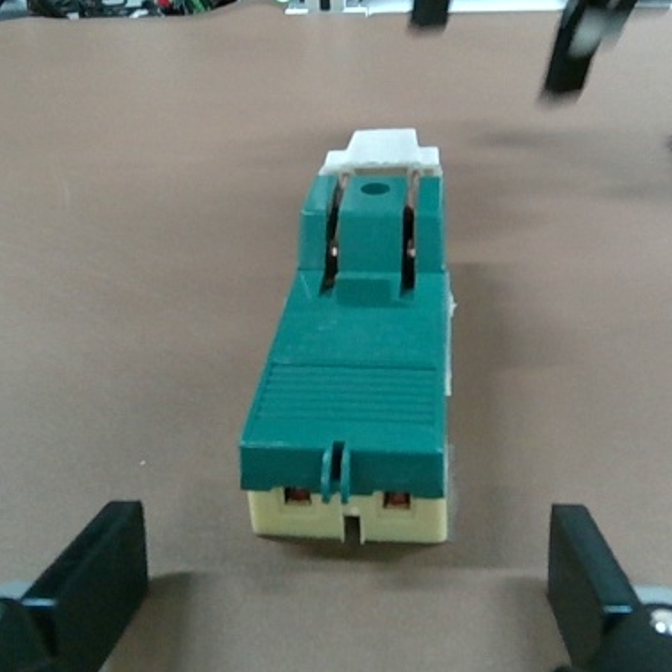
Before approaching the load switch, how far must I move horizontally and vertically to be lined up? Right: 0.003 metres; up: 0.043 metres.
